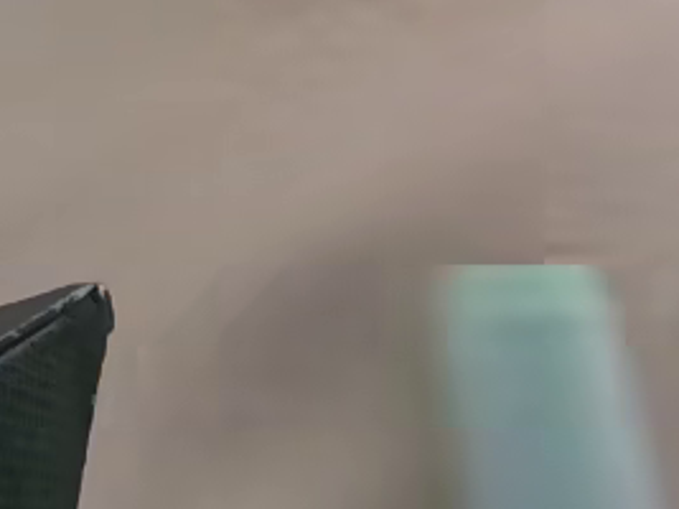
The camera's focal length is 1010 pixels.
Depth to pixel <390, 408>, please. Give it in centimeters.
Maybe 15.0 cm.
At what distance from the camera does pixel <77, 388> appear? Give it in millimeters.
About 95 mm from the camera.
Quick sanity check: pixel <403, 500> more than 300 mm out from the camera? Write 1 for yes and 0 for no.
0
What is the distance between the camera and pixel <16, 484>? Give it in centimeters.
I'd say 7.8 cm.
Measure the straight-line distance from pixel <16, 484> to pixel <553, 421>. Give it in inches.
It's about 3.6 in.
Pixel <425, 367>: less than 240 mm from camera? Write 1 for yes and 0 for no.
1
